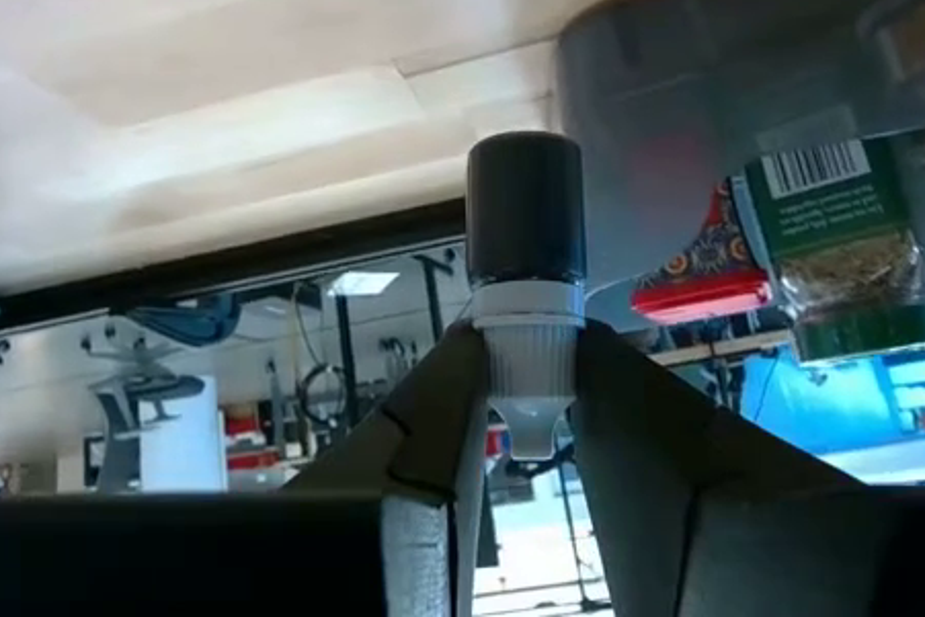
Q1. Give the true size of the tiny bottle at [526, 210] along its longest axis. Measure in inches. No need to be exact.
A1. 2 inches.

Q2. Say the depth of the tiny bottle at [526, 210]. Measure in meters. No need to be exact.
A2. It's about 0.10 meters away.

